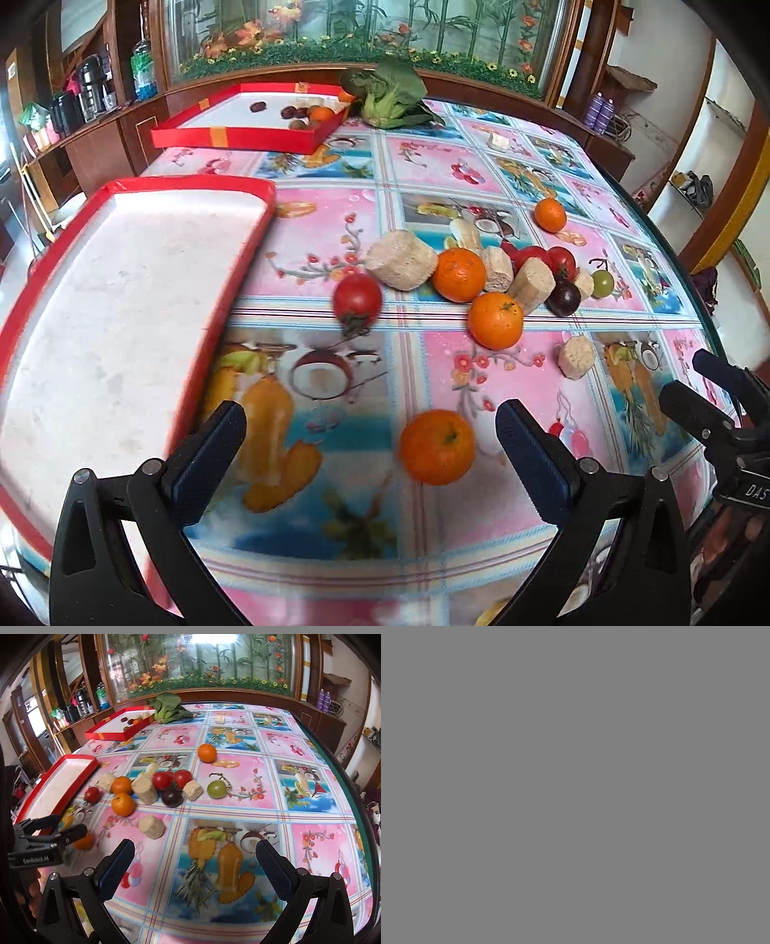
Depth estimate for the slick printed tablecloth at column 434, row 159, please. 0.318 meters
Please compute the straight-line distance between the point at column 198, row 203 and the slick printed tablecloth at column 434, row 159. 0.265 meters
Which object lies further away from the lens, the point at column 413, row 151 or the point at column 450, row 83? the point at column 450, row 83
What distance is the point at column 296, row 342 from the camera at? 0.167 meters
